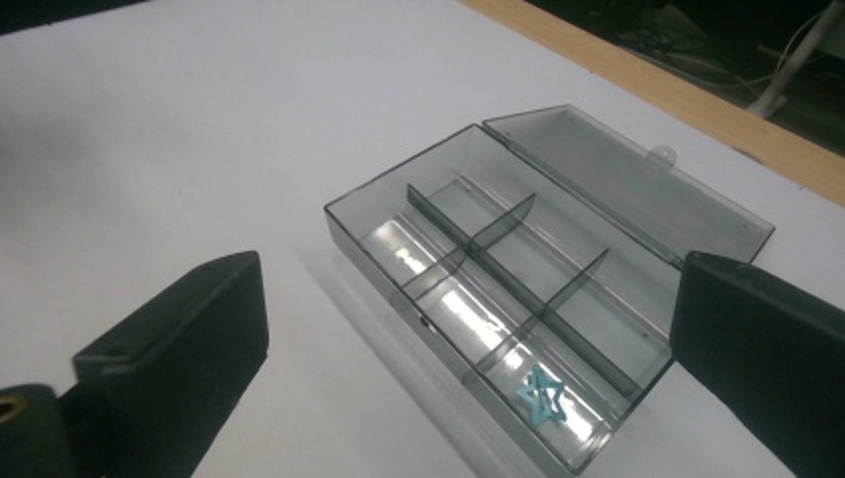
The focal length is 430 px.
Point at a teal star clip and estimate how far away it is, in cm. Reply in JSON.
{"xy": [547, 409], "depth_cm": 22.1}
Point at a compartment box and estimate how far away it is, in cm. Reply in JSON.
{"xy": [521, 236], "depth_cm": 28.8}
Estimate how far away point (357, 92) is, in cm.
38.7
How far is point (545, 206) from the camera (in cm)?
28.4
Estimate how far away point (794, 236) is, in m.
0.29
